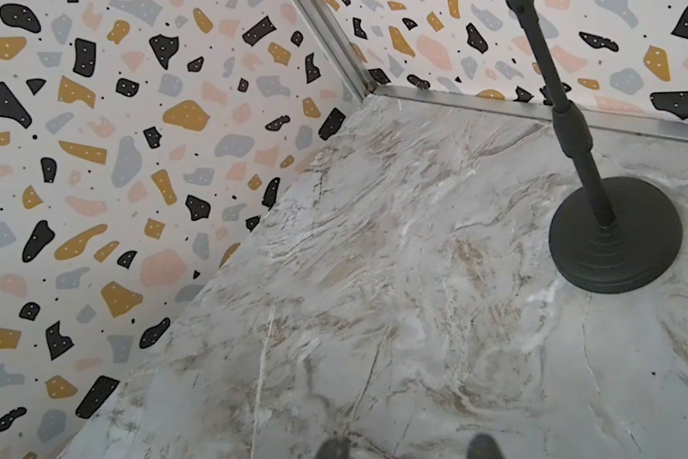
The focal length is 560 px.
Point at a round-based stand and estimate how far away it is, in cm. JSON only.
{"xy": [615, 259], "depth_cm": 47.6}
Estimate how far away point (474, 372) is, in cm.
48.8
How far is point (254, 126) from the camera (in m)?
0.866
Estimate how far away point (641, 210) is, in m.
0.496
